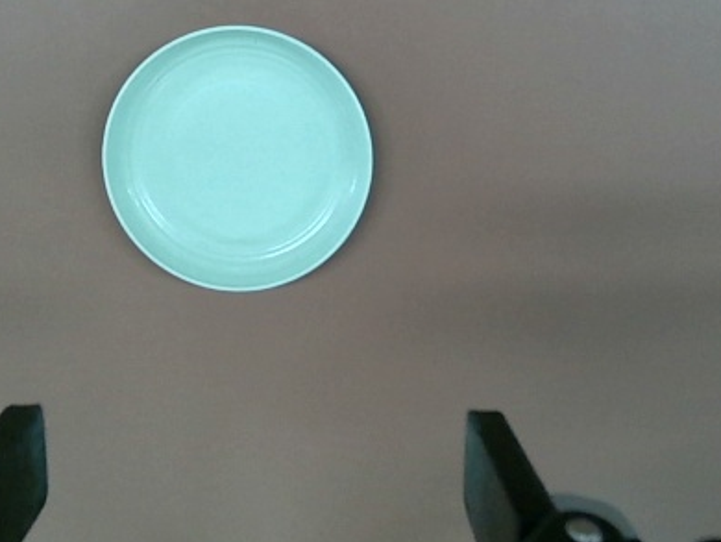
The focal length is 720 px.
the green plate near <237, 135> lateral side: Left.
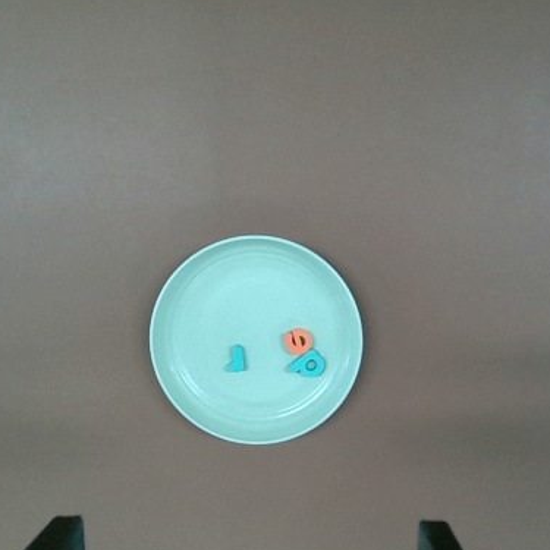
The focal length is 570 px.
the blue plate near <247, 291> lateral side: Left.
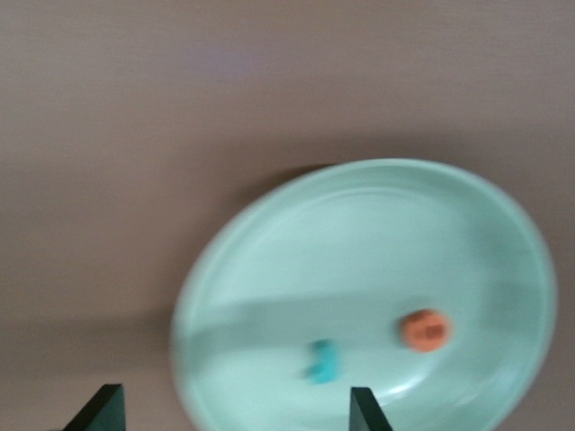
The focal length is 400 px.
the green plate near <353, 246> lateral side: Right.
